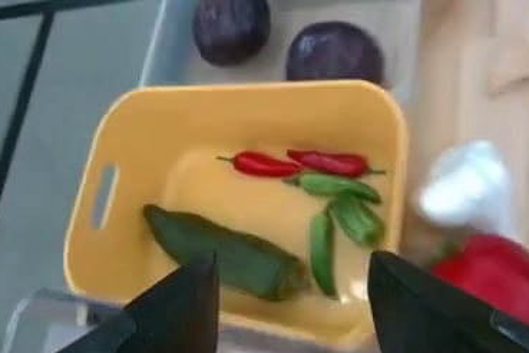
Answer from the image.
**Looking from the camera, should the label 'the red tomato near x=493, y=269 is on the left of the green pepper near x=324, y=184' be rejected?**
yes

**Suppose the photo is turned upside down. Does the red tomato near x=493, y=269 end up nearer the bottom than the green pepper near x=324, y=184?**
no

**Is nudging the red tomato near x=493, y=269 to the left in the camera frame the way to close the gap between it and the gripper?**
yes

